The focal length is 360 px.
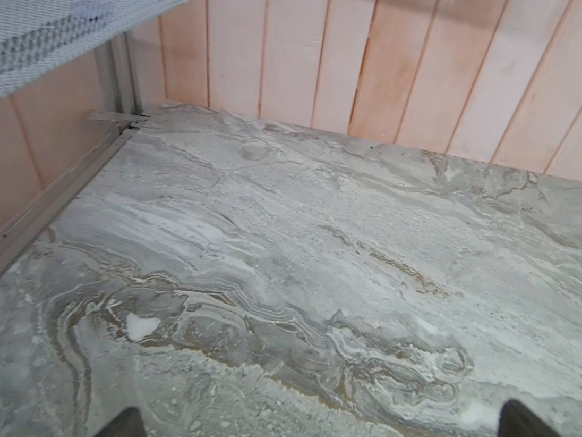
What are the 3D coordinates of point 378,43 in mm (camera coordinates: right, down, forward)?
(104, -191, 410)

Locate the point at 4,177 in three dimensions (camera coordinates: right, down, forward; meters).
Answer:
(-0.253, -0.035, 0.342)

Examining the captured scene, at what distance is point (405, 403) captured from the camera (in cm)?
22.0

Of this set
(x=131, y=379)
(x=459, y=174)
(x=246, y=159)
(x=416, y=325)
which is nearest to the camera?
(x=131, y=379)

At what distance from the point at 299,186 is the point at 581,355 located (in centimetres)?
27.5

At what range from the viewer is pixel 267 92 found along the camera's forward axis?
462mm

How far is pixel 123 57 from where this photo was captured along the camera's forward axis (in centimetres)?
44.2

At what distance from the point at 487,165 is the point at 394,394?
0.350 meters

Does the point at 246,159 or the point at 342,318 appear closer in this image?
the point at 342,318

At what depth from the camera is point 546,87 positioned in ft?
1.343

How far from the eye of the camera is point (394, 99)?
1.456ft

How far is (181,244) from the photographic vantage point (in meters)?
0.296

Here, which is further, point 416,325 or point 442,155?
point 442,155

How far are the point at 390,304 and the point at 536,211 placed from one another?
25.0cm

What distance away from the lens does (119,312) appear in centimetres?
24.7

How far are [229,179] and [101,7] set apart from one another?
6.41 inches

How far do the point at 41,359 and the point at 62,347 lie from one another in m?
0.011

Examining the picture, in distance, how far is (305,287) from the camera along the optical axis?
27.8cm

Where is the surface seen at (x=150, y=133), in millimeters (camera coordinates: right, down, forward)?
(-154, -88, 412)

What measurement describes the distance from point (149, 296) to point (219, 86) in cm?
29.5

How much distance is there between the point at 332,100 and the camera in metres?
0.456

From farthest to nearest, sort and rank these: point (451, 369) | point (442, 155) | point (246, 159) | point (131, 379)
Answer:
point (442, 155) → point (246, 159) → point (451, 369) → point (131, 379)

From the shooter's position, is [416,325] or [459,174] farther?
[459,174]
